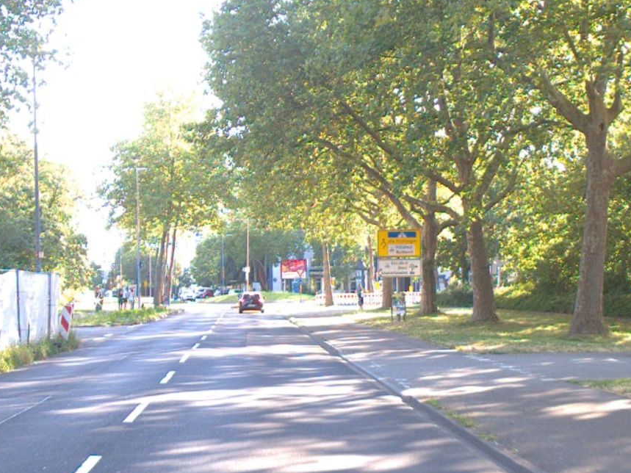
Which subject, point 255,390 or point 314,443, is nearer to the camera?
point 314,443

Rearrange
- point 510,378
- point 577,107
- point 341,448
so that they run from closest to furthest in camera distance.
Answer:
point 341,448, point 510,378, point 577,107

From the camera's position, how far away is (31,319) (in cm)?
2978

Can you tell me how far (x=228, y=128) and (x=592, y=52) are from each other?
20.0 metres

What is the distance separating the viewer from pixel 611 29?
97.4 ft

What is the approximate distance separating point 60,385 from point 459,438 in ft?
35.6

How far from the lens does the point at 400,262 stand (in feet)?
169

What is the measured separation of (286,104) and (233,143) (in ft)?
8.71

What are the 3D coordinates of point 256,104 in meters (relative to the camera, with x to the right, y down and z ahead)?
(-2.40, -5.15, 48.82)

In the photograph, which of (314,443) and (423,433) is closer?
(314,443)

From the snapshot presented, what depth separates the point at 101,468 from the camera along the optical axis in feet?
37.2

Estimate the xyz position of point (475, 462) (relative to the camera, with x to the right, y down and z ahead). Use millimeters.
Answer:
(1614, 2164, 11899)

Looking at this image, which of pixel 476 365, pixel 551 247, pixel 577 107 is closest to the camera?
pixel 476 365

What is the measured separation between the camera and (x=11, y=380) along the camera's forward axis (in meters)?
24.6

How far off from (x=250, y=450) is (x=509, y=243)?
62551 millimetres

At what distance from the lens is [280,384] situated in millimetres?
21692

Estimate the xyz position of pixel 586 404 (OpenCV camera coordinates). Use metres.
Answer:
(3.80, 2.25, 16.64)

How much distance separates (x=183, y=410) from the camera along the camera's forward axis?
56.8ft

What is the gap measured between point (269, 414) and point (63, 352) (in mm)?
16857

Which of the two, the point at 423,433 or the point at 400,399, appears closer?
the point at 423,433

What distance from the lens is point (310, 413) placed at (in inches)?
661

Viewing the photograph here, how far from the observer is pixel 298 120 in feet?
140

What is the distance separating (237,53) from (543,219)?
29.7 meters
